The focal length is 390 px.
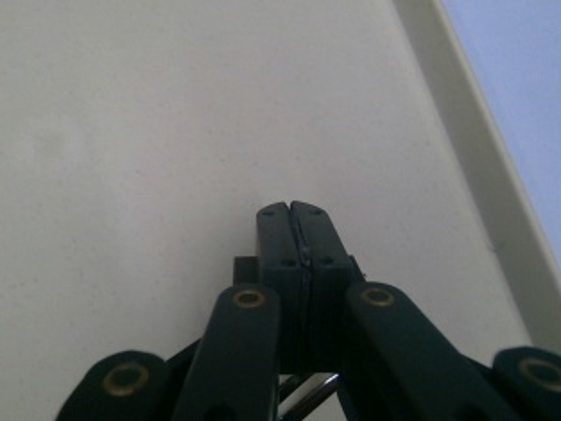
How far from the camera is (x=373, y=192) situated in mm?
131

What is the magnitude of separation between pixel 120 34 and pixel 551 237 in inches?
6.48

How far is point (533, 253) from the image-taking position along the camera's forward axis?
4.83 inches

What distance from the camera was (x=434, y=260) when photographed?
12.8 cm

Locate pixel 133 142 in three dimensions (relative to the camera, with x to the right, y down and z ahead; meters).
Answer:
(-0.047, -0.022, 0.122)

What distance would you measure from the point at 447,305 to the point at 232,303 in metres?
0.084

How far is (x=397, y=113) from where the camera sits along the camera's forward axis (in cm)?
14.0

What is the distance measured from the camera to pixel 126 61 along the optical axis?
130mm

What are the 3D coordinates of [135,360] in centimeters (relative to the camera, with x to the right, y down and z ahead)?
(-2.2, 2.3, 5.8)

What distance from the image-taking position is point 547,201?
14.3 cm

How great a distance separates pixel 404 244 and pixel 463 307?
2.6cm

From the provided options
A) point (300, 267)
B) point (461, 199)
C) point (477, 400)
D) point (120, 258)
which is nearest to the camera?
point (477, 400)

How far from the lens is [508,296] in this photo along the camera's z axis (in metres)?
0.128

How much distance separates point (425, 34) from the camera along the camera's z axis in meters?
0.141

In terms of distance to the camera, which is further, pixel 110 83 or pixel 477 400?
pixel 110 83

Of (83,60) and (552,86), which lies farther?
(552,86)

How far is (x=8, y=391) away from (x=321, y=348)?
8.6 centimetres

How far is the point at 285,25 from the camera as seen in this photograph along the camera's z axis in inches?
5.65

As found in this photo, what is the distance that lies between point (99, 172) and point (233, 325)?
0.261 ft

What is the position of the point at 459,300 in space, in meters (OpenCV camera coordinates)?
(0.056, 0.028, 0.126)

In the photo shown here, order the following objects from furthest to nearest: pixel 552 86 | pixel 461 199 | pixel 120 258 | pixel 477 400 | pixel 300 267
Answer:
pixel 552 86 > pixel 461 199 > pixel 120 258 > pixel 300 267 > pixel 477 400

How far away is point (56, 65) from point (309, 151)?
0.294ft
